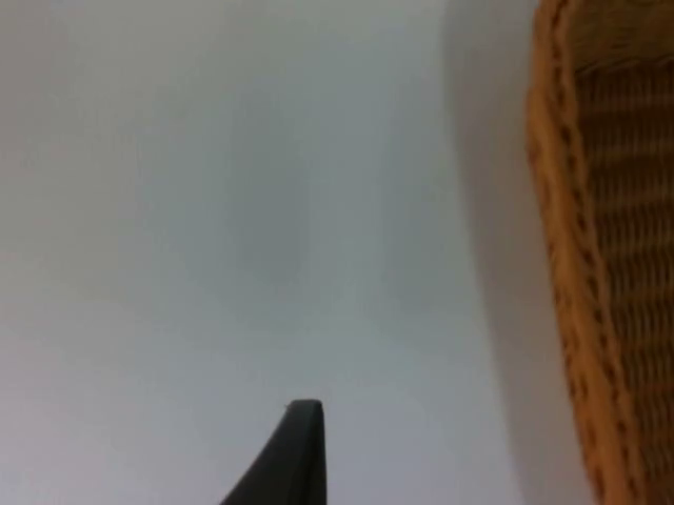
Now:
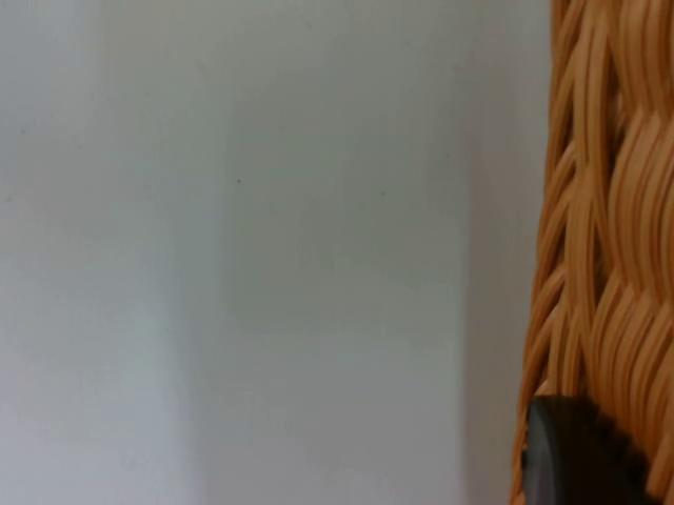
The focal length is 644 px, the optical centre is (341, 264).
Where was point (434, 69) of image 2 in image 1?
[507, 273]
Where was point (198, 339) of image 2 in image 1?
[364, 440]
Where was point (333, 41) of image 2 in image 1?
[444, 260]
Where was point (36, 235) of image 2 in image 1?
[280, 375]
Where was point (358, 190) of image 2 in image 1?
[461, 348]
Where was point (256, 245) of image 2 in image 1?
[398, 382]
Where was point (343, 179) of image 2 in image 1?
[452, 340]
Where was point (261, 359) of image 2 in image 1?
[402, 455]
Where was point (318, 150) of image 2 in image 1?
[436, 324]
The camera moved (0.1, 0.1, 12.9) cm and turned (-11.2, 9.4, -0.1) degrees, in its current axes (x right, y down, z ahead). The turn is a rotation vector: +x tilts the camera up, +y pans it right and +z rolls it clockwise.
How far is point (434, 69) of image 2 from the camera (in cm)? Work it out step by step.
Same point in image 1: (507, 273)
Lens distortion: small
Corrected for the turn = (507, 273) rotated by (11.2, -9.4, 0.1) degrees = (400, 147)
Disparity in y = 147 − 69 = 78 px
Pixels from centre = 147 − 264 = -117 px
Depth = (focal length × move down − pixels from centre × move ahead) ÷ disparity = (644 × 0.1 − (-117) × 12.9) ÷ 78 = (64.4 − (-1509.3)) ÷ 78 = 1573.7 ÷ 78 = 20.2 cm
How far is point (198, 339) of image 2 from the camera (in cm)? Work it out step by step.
Same point in image 1: (364, 440)
Lens distortion: small
Corrected for the turn = (364, 440) rotated by (11.2, -9.4, 0.1) degrees = (258, 310)
Disparity in x = 258 − 198 = 60 px
Pixels from centre = 258 − 341 = -83 px
Depth = (focal length × move right − pixels from centre × move ahead) ÷ disparity = (644 × 0.1 − (-83) × 12.9) ÷ 60 = (64.4 − (-1070.7)) ÷ 60 = 1135.1 ÷ 60 = 18.9 cm
